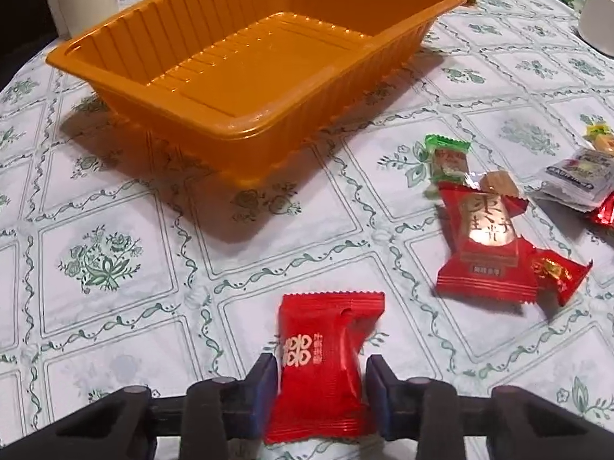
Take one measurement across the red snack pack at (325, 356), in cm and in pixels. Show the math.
Physical span ≈ 6.1 cm
Edges: (317, 438), (333, 292)
Apparent span = √((333 − 317)² + (438 − 292)²) = 147 px
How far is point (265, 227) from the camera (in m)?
0.217
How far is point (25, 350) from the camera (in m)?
0.172
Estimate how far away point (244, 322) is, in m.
0.188
